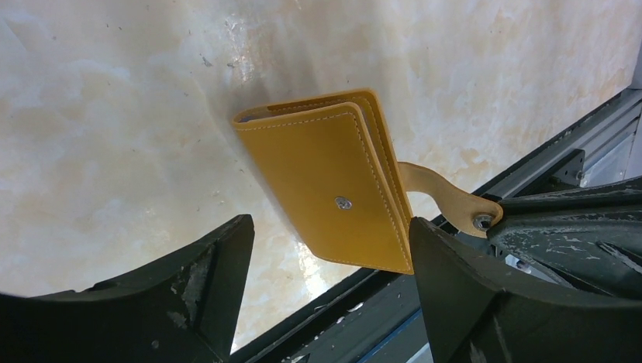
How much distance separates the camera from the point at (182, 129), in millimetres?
164
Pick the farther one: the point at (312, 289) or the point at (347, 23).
point at (312, 289)
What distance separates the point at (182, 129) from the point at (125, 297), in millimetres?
117
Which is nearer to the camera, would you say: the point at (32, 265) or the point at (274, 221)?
point at (32, 265)
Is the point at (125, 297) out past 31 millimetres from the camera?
yes
